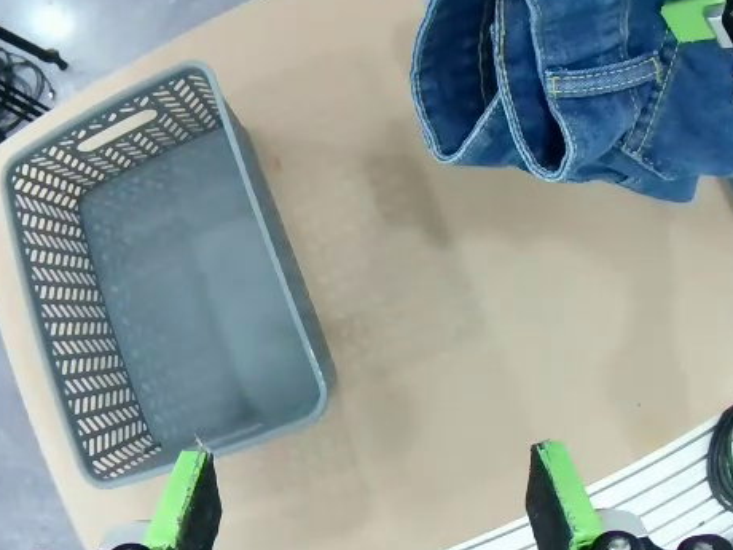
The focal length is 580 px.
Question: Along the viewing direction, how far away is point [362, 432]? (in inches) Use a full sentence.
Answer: In camera coordinates, point [362, 432] has a depth of 20.6in.

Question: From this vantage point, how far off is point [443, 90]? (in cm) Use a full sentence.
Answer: The range from the camera to point [443, 90] is 29.0cm.

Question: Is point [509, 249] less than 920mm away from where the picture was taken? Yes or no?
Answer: yes

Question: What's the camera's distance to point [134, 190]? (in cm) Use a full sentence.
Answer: From where the picture was taken, point [134, 190] is about 55.9cm away.

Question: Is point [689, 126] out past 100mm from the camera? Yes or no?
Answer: yes

